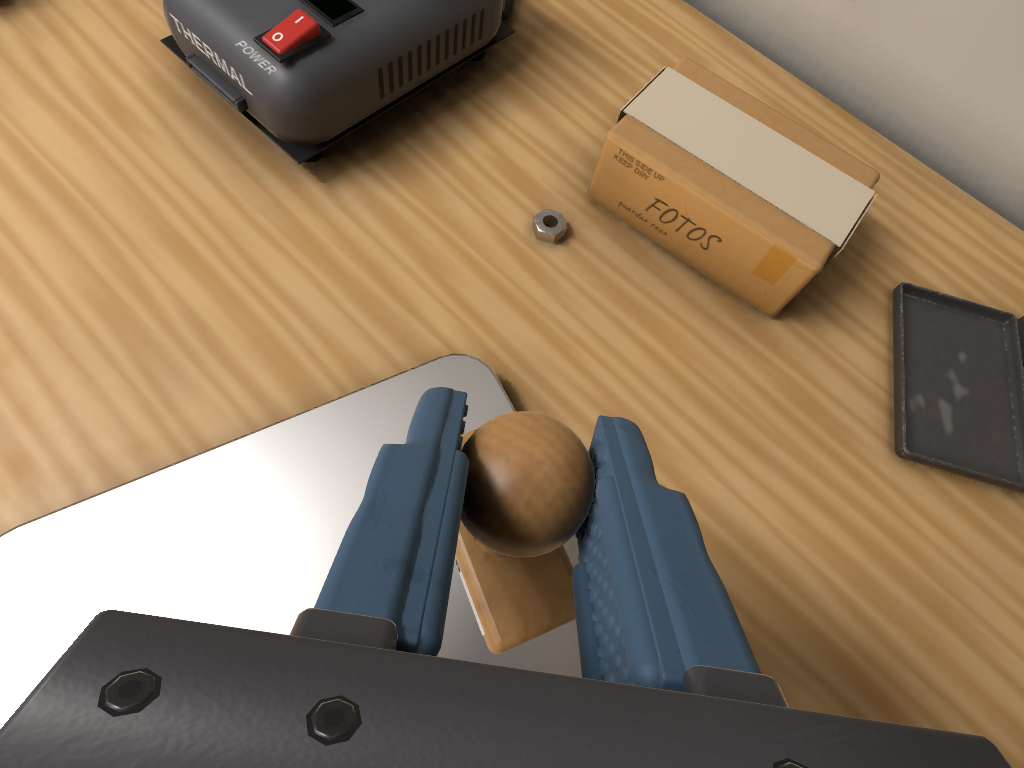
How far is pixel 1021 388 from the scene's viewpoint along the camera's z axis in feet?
1.117

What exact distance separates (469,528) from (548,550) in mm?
18

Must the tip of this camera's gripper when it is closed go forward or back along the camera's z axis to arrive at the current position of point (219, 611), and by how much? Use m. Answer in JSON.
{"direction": "forward", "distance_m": 0.084}

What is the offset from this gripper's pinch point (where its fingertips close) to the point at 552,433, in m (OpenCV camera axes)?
(0.006, -0.006, -0.021)

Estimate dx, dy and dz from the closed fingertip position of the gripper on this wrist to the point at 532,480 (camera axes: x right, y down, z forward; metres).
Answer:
(0.001, 0.002, -0.029)

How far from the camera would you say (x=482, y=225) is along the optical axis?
0.351m

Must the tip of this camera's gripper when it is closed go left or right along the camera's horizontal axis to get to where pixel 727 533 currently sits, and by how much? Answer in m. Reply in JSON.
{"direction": "right", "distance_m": 0.099}

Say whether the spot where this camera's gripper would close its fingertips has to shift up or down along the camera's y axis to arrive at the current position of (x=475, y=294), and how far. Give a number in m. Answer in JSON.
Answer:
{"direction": "up", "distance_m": 0.065}

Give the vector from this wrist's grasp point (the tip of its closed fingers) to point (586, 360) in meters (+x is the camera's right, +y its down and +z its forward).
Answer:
(0.036, -0.029, 0.170)

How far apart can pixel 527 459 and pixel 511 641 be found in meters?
0.068

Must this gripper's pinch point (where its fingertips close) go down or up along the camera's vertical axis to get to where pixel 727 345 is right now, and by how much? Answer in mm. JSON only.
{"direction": "up", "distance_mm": 38}

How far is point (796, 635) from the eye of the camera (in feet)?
0.909

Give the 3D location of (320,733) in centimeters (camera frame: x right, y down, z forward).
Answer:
(-1.7, 3.0, 5.4)

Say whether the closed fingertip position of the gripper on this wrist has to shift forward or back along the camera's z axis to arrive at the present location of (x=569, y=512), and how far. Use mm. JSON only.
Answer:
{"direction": "back", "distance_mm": 26}

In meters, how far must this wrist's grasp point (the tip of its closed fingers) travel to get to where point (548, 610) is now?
0.049

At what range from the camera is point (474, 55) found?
1.251 feet

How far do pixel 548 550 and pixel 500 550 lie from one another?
0.010 metres

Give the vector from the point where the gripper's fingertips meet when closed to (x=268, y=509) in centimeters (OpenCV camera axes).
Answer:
(-10.2, 3.5, 10.2)

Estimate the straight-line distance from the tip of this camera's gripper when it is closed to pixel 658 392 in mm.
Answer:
183

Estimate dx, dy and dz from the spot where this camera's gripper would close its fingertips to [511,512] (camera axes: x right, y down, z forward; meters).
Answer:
(-0.003, 0.009, -0.029)
